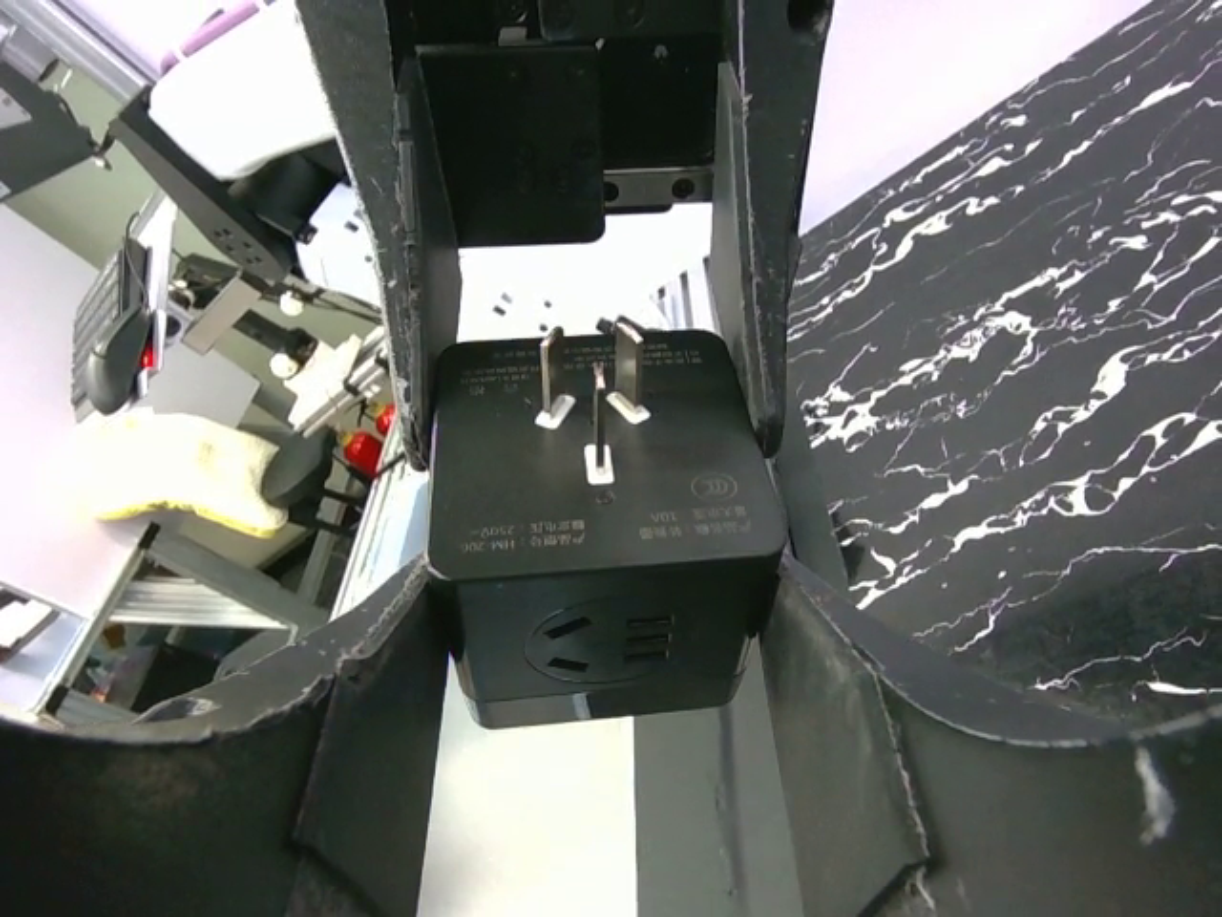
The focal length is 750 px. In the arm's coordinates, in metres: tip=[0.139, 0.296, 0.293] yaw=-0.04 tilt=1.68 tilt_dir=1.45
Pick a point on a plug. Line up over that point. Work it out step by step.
Plug: at (608, 533)
Where the gripper would land: (609, 564)
Offset right in the image ≈ 0.016 m
Offset up in the image ≈ -0.014 m, ignoring height (the point only appears above the landing spot because of the viewpoint)
Image right, in the arm's axes = (cos(yaw), sin(yaw)) = (cos(-0.04), sin(-0.04)) = (0.999, -0.040)
Image up, in the arm's axes = (-sin(yaw), cos(yaw)) = (0.040, 0.999)
Move = offset right · image right + offset up · image up = 0.016 · (0.999, -0.040) + (-0.014) · (0.040, 0.999) = (0.015, -0.015) m
Goal = tip + move = (0.139, 0.296) + (0.015, -0.015) = (0.154, 0.281) m
Length of the move = √(0.015² + (-0.015)²) = 0.021 m
Lined up before the move (within 0.02 m)? 0.021 ≥ 0.02, so no
